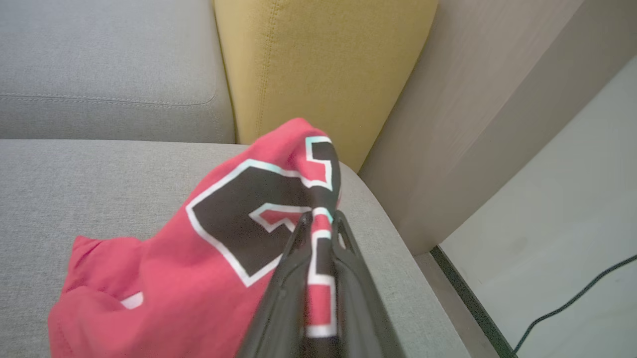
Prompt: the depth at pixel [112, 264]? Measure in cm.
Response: From where the picture was taken, pixel [112, 264] is about 15.2 centimeters away.

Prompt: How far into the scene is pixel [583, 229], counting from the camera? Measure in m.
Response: The camera is separated from pixel [583, 229] by 0.480 meters.

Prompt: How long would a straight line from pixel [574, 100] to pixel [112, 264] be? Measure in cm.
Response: The segment joining pixel [574, 100] and pixel [112, 264] has a length of 66.3 centimeters.

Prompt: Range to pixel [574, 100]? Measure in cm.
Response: The depth of pixel [574, 100] is 40.4 centimeters.

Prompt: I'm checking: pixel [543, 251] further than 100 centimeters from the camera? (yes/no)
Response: No

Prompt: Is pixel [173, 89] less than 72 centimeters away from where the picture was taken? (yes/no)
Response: Yes

